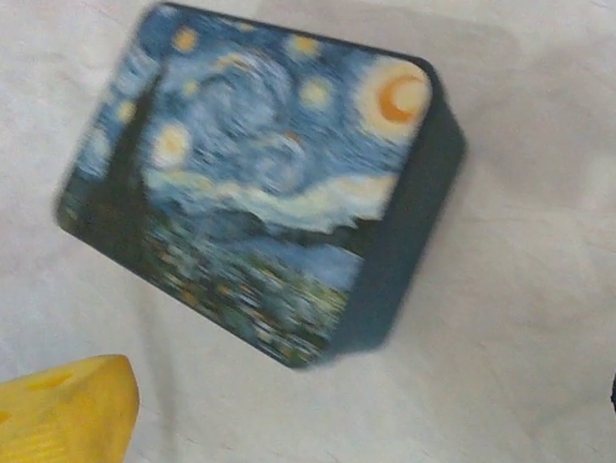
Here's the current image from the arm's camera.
Q1. i wonder if the tin is wider than 6cm
(yes/no)
A1. yes

Q2. Could you tell me how long the tin is in the real world, in centimetres? Number only.
A2. 18.4

